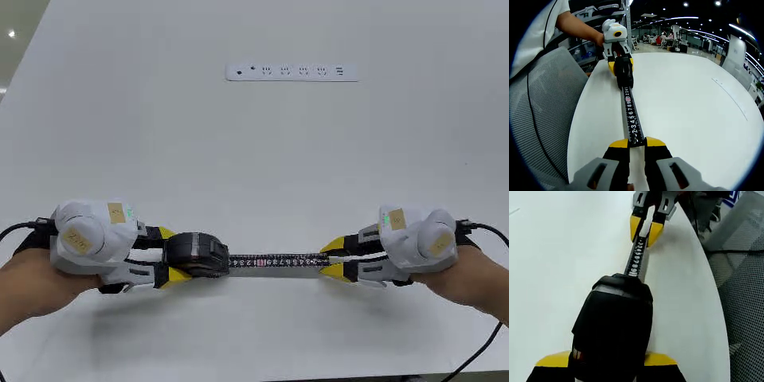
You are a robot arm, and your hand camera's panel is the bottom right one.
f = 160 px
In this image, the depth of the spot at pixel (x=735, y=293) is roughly 25 centimeters.
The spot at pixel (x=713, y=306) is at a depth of 22 centimeters.
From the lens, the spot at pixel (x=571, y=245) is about 26 centimeters away.
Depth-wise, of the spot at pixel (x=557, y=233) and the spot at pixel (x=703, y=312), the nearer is the spot at pixel (x=703, y=312).
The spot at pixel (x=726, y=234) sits 32 centimeters from the camera.
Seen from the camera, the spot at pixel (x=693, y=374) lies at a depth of 15 centimeters.
